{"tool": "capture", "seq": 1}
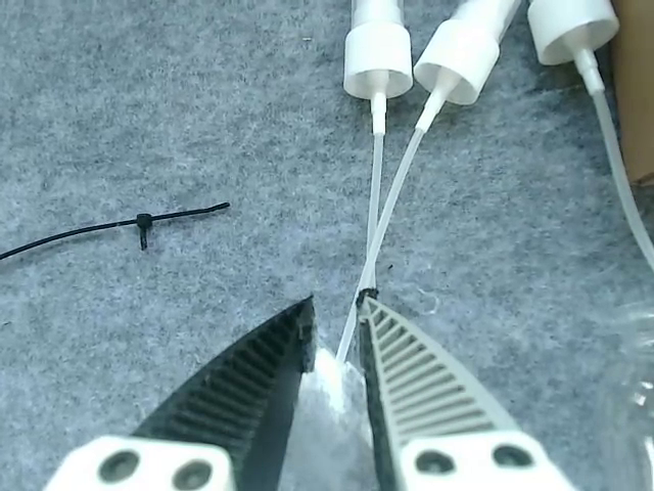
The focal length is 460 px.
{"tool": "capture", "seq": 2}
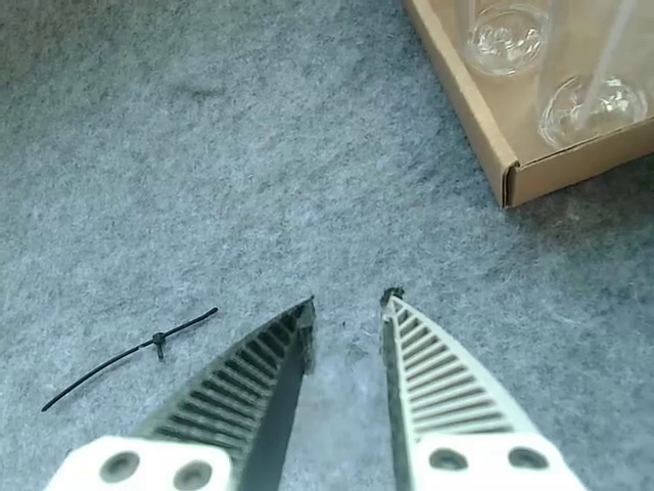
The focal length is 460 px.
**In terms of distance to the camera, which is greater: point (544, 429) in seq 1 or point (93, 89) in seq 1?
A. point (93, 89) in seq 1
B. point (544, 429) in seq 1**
A

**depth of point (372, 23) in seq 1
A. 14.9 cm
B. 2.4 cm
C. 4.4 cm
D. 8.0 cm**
A

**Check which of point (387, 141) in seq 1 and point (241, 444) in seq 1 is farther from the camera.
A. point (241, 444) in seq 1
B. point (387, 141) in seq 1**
B

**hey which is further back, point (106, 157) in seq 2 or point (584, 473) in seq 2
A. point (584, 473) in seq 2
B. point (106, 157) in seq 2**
B

